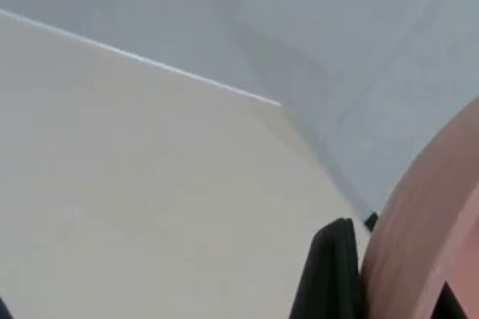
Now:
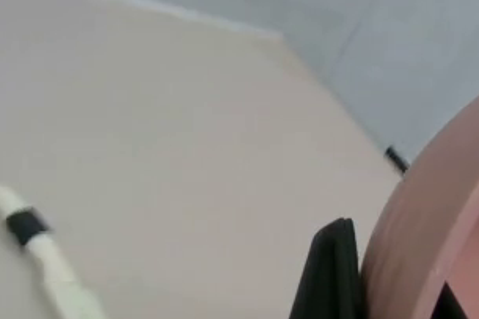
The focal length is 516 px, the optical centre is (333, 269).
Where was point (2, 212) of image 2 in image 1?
out of view
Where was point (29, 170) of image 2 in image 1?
[0, 245]
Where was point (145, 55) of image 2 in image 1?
[142, 117]
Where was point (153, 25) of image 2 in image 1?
[154, 85]
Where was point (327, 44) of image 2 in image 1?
[325, 114]
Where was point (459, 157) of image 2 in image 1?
on the gripper
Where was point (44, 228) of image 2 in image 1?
out of view
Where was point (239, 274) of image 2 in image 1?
out of view
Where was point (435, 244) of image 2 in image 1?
on the gripper
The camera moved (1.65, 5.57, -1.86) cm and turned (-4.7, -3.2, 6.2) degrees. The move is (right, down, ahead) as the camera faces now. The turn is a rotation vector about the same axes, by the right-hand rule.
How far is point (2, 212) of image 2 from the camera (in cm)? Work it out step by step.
Match in image 1: out of view, so can't triangulate
Depth ≈ 35.7 cm
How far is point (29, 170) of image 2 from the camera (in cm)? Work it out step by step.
Match in image 1: (0, 245)
Lens distortion: small
Without the rotation = (0, 245) rotated by (4.7, 3.2, -6.2) degrees = (35, 238)
Disparity in y = 238 - 170 = 68 px
Pixels from centre = 238 - 269 = -31 px
Depth = (focal length × move down - pixels from centre × move ahead) / disparity = (516 × 5.57 - (-31) × (-1.86)) / 68 = (2874.12 - 57.66) / 68 = 2816.46 / 68 = 41.4 cm
